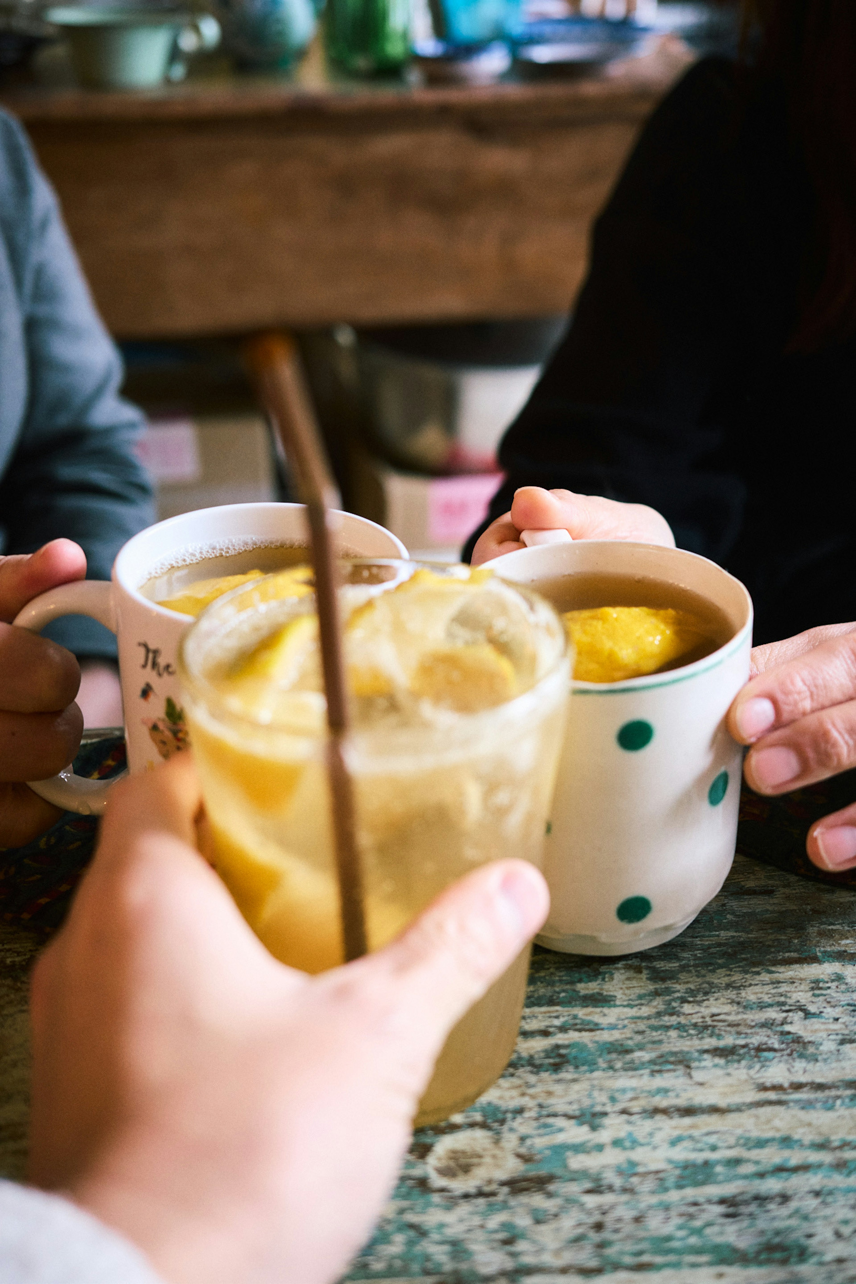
Prompt: camera to the mug handle at (x=37, y=620) longer than camera to the brown straw at (x=316, y=497)?
(A) Yes (B) No
Response: (A) Yes

Prompt: Give an estimate of the distance between the white mug with green polka dot at (x=640, y=771) and the glass of iced drink at (x=403, y=765).
(A) 0.095 m (B) 0.067 m
Response: (A) 0.095 m

Prompt: How much distance separates the camera from the point at (x=273, y=753)?
(A) 0.362 m (B) 0.203 m
Response: (A) 0.362 m

Prompt: Camera-to-white mug with green polka dot at (x=640, y=771) range?
(A) 0.428 m (B) 0.274 m
Response: (A) 0.428 m

Prompt: Estimate the true distance between the mug handle at (x=37, y=620) and the brown straw at (x=316, y=497).
(A) 0.185 m (B) 0.086 m
Response: (A) 0.185 m

Prompt: whether the glass of iced drink at (x=403, y=765) is farther from the viewer than the point at (x=832, y=1055)
(A) No (B) Yes
Response: (A) No

